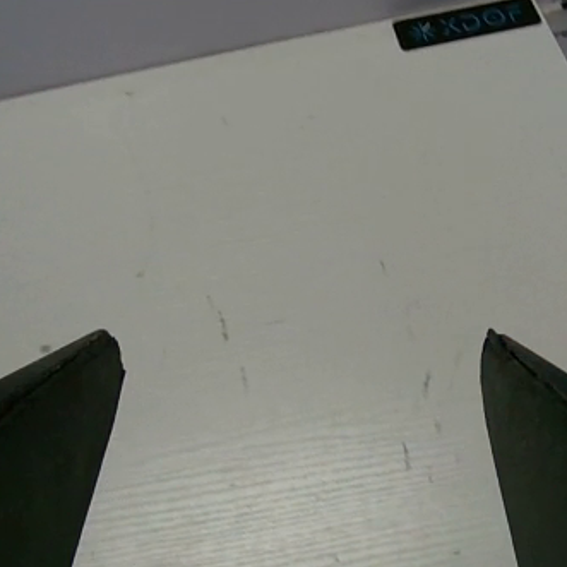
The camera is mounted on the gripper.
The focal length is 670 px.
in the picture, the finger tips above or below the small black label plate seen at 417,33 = Below.
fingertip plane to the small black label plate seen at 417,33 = 39 centimetres.
